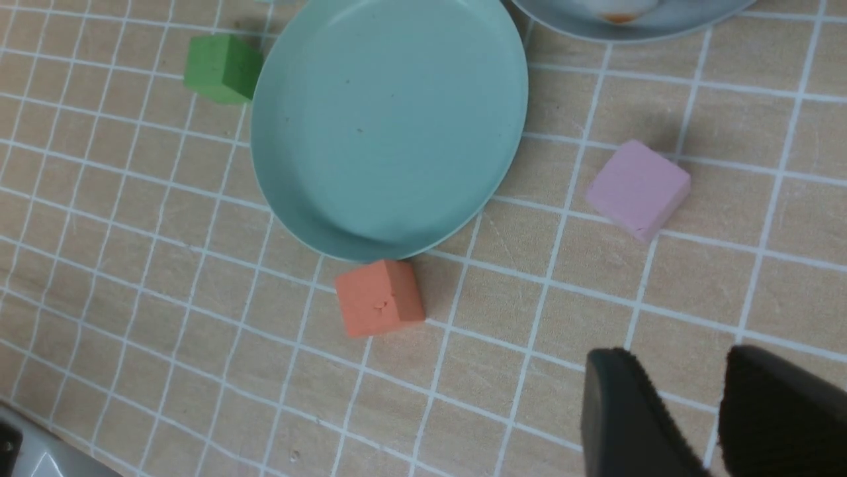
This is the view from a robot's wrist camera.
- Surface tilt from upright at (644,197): 88°
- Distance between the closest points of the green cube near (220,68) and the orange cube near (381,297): 15.7 cm
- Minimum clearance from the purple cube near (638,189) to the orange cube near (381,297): 10.9 cm
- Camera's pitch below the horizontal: 65°
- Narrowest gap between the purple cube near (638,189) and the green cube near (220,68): 24.7 cm
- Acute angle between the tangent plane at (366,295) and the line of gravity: 87°
